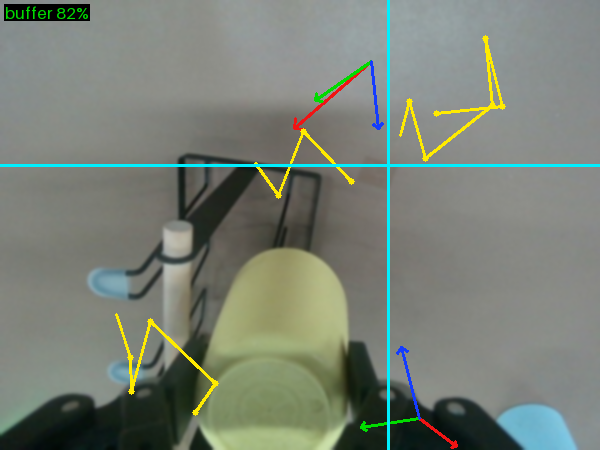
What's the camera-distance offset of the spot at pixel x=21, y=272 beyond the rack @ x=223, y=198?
about 165 mm
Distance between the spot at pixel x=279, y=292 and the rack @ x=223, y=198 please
about 102 mm
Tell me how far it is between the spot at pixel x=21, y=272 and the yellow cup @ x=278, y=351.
about 419 mm
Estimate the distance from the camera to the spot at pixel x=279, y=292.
about 166 mm
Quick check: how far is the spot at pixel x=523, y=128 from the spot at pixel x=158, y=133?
about 315 mm
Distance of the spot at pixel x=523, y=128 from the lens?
about 297 mm
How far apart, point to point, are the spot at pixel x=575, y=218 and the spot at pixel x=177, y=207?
about 370 mm
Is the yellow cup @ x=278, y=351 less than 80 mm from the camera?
nope
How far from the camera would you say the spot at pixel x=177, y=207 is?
about 358 mm
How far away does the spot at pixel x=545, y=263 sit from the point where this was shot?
about 342 mm
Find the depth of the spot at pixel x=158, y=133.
about 330 mm
